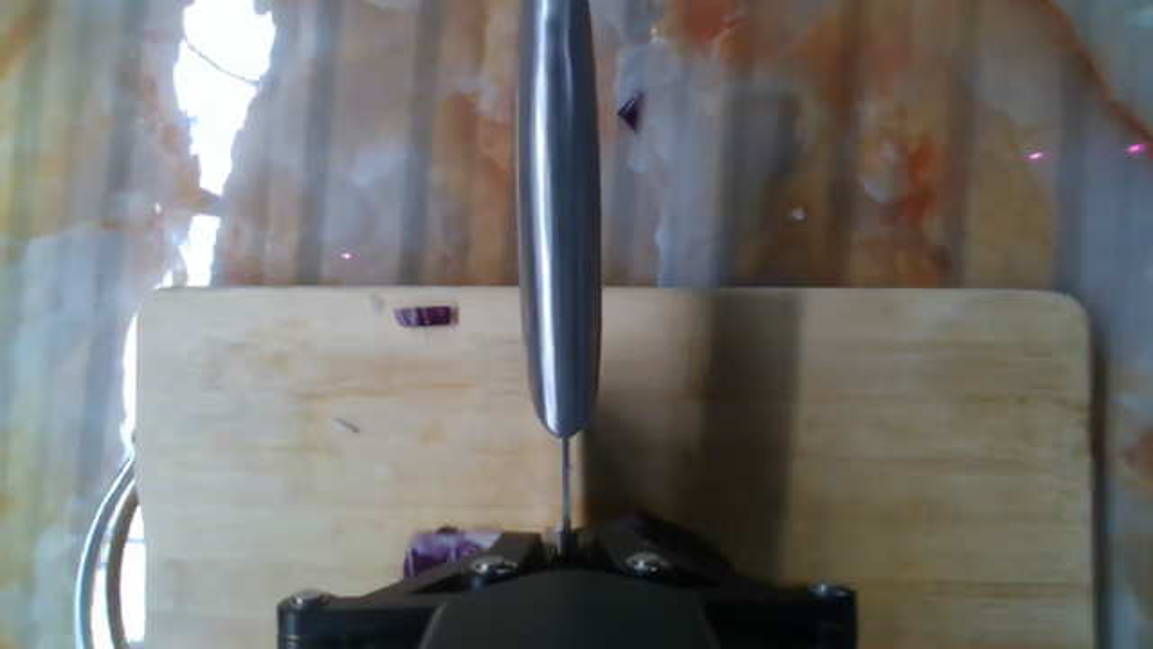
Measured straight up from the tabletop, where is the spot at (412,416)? 19mm
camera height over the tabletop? 303mm
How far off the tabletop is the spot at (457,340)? 19mm
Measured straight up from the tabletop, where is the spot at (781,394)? 18mm
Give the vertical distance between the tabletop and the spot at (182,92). 0mm
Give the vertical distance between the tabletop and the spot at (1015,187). 0mm
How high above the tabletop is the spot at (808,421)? 18mm
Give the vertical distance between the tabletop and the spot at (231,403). 20mm
